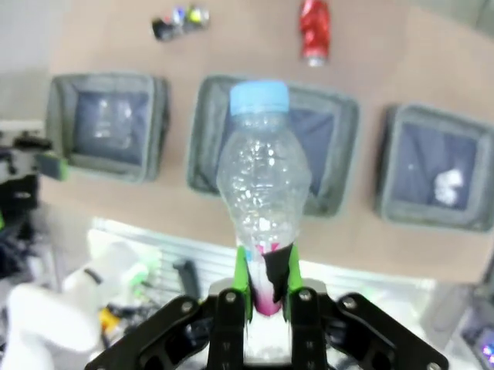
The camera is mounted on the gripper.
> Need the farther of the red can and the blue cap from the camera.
red can
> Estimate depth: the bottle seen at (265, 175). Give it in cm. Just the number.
13.0
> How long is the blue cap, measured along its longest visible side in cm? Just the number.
3.0
